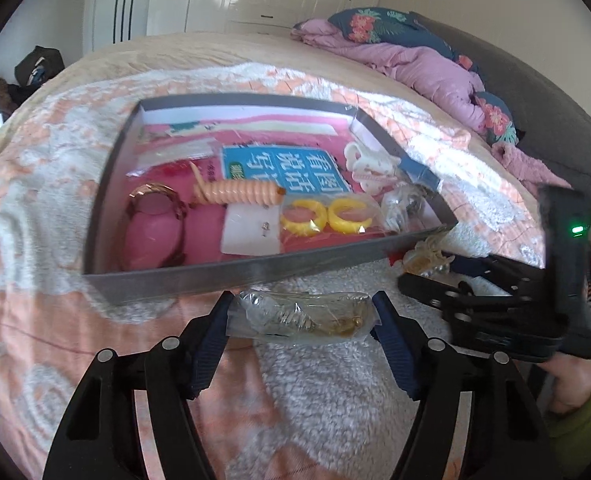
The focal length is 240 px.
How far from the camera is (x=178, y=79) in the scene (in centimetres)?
34.2

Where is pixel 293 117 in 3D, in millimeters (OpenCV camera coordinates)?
(-3, -164, 296)

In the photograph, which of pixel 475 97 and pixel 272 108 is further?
pixel 475 97

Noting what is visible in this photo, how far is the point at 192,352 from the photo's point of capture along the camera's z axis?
0.07 meters

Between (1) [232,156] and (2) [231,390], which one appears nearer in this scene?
(2) [231,390]

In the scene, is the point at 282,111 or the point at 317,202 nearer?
the point at 317,202

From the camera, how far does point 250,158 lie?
0.744 ft

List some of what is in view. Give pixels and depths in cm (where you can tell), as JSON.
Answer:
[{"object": "orange spiral hair tie", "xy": [240, 192]}, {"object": "shallow grey box", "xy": [224, 271], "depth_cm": 12.6}, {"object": "blue booklet", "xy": [279, 167], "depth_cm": 22.8}, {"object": "bag", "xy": [327, 218], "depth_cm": 18.2}]

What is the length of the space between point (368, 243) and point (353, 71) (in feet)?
2.99

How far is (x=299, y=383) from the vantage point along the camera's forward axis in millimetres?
119

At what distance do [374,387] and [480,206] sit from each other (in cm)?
34.3

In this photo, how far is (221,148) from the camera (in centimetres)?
22.6

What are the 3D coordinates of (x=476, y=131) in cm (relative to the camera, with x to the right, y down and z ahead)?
(76.9, -46.5, 74.7)

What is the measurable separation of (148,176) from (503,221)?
503 mm

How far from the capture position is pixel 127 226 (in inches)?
5.63

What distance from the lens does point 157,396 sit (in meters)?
0.05

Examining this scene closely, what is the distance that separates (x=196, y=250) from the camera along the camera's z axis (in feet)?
0.50

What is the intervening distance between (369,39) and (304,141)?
117.8 cm
